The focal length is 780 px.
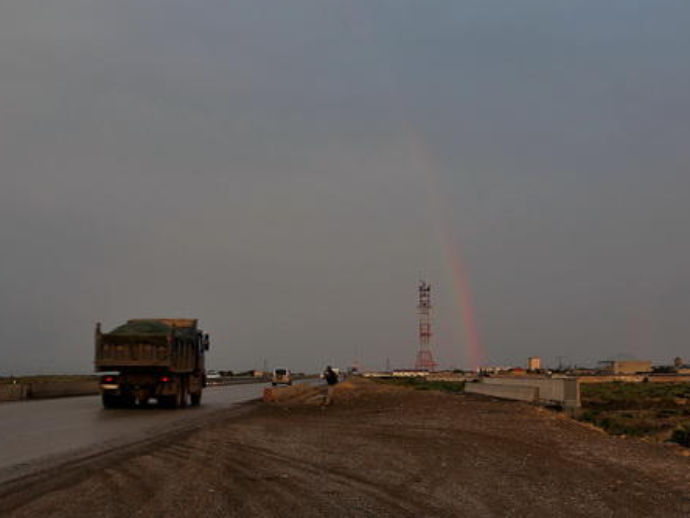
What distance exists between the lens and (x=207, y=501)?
37.5ft

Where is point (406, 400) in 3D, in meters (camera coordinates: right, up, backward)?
(3.38, -7.69, -42.58)

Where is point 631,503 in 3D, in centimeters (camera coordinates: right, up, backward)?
(435, -373, -1152)

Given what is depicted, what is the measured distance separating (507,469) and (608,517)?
502 cm

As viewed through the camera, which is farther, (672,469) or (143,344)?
(143,344)

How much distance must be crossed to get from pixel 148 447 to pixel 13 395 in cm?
2868

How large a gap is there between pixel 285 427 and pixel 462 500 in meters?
15.2

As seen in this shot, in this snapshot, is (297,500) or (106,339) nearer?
(297,500)

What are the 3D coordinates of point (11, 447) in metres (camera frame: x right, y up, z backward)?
(-7.29, -4.17, -18.63)

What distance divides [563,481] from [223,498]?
19.9ft

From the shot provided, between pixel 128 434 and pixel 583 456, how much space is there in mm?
12053

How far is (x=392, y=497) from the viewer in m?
11.8

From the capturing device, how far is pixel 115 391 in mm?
35492

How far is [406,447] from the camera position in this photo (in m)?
19.2

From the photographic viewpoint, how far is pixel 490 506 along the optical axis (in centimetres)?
1114

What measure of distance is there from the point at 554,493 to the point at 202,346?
103 ft

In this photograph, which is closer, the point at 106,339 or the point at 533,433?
the point at 533,433

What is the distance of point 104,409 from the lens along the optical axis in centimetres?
3471

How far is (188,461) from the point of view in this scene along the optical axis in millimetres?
16108

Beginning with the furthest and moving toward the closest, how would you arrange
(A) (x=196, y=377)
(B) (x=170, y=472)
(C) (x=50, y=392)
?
(C) (x=50, y=392)
(A) (x=196, y=377)
(B) (x=170, y=472)

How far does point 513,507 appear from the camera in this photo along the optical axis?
11055 millimetres

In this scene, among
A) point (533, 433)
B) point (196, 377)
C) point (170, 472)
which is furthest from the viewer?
point (196, 377)

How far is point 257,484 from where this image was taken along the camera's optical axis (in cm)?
1303
